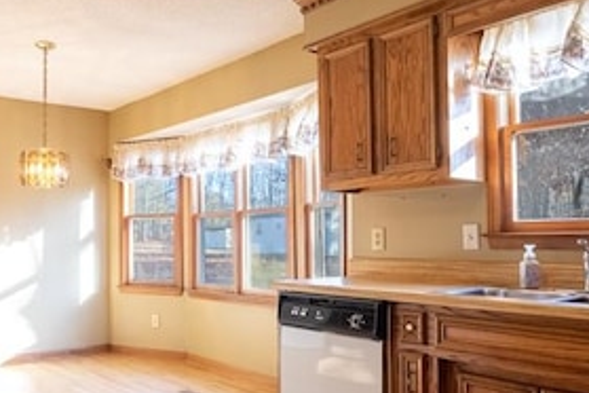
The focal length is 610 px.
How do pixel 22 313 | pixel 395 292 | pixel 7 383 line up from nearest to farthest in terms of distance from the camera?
pixel 395 292
pixel 7 383
pixel 22 313

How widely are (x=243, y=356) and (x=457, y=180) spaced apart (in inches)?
102

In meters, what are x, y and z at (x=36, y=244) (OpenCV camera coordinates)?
(-2.39, 0.44, 5.29)

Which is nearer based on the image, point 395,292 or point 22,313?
point 395,292

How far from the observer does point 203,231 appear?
5.36 metres

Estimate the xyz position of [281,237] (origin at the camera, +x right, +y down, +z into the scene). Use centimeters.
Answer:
(-13, 32, 472)

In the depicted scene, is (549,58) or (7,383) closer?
(549,58)

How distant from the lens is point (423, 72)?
2.92 meters

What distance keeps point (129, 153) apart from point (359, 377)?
11.8 feet

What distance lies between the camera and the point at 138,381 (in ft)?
14.8

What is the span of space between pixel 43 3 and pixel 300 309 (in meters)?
2.15

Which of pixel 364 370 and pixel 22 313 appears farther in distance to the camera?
pixel 22 313

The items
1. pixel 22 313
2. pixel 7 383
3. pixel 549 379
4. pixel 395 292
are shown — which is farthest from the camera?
pixel 22 313

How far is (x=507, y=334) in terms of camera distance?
226 cm

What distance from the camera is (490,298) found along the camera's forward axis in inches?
89.4

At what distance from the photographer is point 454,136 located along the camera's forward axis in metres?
2.85

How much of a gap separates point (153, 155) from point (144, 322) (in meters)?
1.57

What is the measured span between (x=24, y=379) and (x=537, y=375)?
12.6ft

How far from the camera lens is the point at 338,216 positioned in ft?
13.8

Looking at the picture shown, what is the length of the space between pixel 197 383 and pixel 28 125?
2771mm

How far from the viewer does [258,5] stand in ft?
11.5

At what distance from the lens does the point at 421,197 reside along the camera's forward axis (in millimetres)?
3190

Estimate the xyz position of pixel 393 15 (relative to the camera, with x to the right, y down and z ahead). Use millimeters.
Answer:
(445, -853, 3021)
